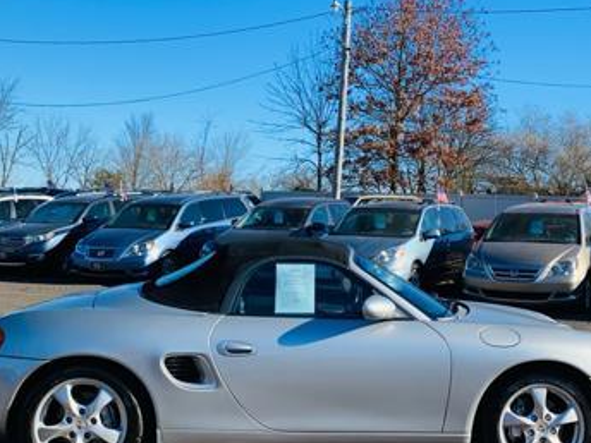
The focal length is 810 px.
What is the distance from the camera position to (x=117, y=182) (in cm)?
5374

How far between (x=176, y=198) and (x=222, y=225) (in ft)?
3.92

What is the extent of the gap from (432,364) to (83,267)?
11.3 meters

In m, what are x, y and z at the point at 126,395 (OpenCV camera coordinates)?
(-0.94, 0.97, 4.64)

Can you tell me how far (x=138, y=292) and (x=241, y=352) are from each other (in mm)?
935

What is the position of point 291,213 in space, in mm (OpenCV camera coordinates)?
(-80, -165, 16521)

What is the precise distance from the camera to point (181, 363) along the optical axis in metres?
4.66

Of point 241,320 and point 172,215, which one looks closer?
point 241,320

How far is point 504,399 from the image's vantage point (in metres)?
4.67

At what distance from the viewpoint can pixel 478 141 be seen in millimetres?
33698

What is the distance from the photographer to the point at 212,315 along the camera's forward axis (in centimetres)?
479

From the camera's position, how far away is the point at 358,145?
31.0 meters

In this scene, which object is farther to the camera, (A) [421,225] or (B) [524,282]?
(A) [421,225]

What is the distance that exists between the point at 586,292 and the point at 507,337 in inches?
296

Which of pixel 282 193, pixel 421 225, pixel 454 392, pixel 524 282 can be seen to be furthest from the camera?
pixel 282 193

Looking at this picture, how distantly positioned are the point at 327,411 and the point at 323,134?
29.7 m

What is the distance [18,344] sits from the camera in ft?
15.6

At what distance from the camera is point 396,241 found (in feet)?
43.5

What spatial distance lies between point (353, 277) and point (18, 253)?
12.6 m

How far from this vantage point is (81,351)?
4.65 meters

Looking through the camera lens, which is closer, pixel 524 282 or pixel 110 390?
pixel 110 390

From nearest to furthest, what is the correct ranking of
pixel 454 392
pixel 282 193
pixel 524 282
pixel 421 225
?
1. pixel 454 392
2. pixel 524 282
3. pixel 421 225
4. pixel 282 193

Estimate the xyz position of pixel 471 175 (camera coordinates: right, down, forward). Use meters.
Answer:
(8.67, -2.24, 39.43)
